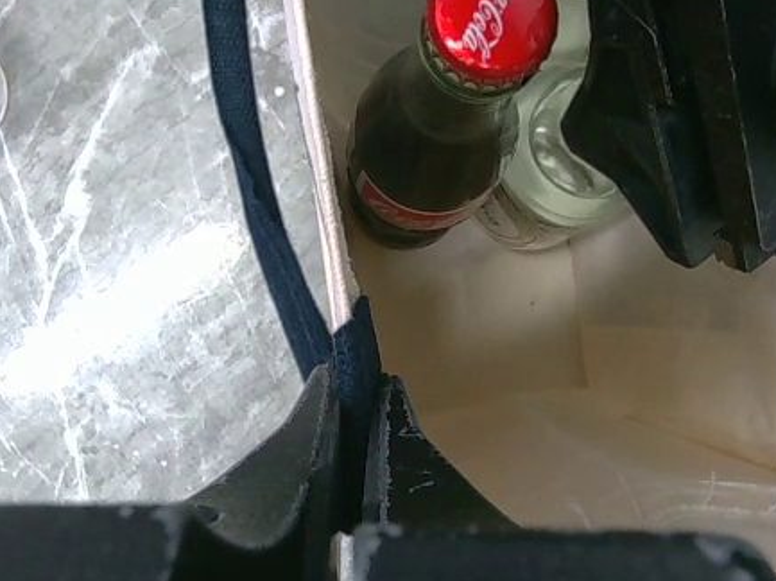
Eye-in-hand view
### Tell me the sideways offset of the red cap at (x=491, y=20) relative to the end effector. In millimetres, please. Format: JSON Positive means left.
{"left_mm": -25}

### I need to center on the bag at (x=685, y=407). Shift left or right? Format: JSON
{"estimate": "right"}

### Is the cola at (x=427, y=137) left or right of the gripper, and by how much? In millimetres, please. Format: JSON Positive means left.
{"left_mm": -14}

### Along the approach direction, how far must the gripper still advance to reach the red cap at (x=491, y=20)? In millimetres, please. Format: JSON
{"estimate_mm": 55}

### Tool tip moves 40 mm along its heading. Still short of the cola at (x=427, y=137) afterwards? Format: JSON
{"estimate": true}

